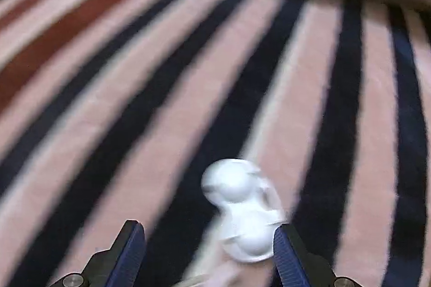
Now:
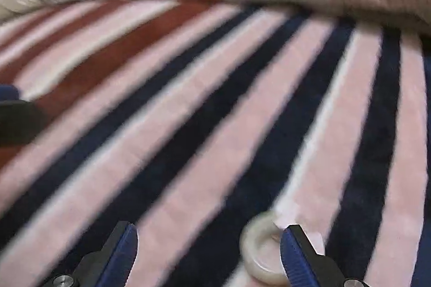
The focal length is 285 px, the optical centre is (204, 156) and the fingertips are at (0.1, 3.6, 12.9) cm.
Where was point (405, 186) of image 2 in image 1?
[369, 201]
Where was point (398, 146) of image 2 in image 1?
[360, 149]
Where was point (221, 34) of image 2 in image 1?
[150, 18]
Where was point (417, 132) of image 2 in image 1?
[384, 128]
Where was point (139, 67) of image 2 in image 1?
[57, 70]
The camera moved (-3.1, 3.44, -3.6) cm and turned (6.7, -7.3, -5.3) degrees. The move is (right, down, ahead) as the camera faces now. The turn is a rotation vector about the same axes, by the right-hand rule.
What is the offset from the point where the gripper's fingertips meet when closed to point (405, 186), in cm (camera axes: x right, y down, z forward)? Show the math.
In image 1: (369, 201)
Lens distortion: large, but it mostly cancels out here
Without the rotation = (369, 201) rotated by (-6.7, 7.3, 5.3) degrees = (421, 261)
Shift in y = 261 - 186 = 75 px
Pixels from centre = 261 - 156 = 105 px
Depth = (focal length * move down - pixels from centre * move ahead) / shift = (285 * 3.44 - 105 * (-3.6)) / 75 = (980.4 - (-378)) / 75 = 1358.4 / 75 = 18.1 cm
Right of the camera ~ 15.7 cm
Down from the camera ~ 2.3 cm
Offset = (right, down, depth) - fingertips = (15.7, 2.3, 18.1) - (0.1, 3.6, 12.9) = (15.6, -1.3, 5.2) cm
Would closing now pinch that exact spot? no
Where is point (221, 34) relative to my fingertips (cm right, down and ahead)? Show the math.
In image 1: (150, 18)
Lens distortion: too large to triangulate
Depth ~ 32.3 cm
Right of the camera ~ 2.1 cm
Down from the camera ~ -14.8 cm
Offset = (right, down, depth) - fingertips = (2.1, -14.8, 32.3) - (0.1, 3.6, 12.9) = (2.0, -18.4, 19.4) cm
Would closing now pinch that exact spot? no
